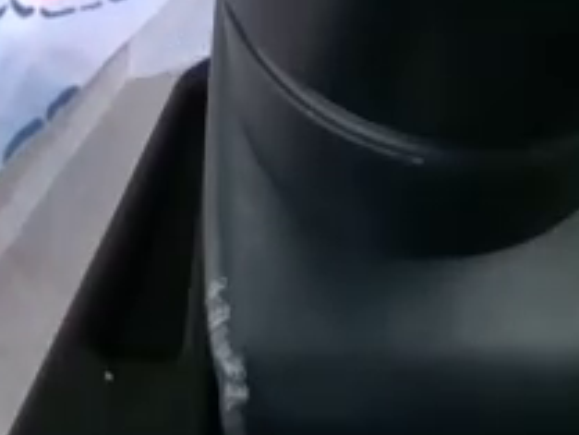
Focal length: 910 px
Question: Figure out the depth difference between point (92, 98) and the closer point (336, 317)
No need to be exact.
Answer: 20 centimetres.

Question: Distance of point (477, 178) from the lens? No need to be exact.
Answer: 6 centimetres.

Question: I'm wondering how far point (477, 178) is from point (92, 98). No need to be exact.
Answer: 23 centimetres.

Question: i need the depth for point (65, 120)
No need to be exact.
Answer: 27 centimetres.

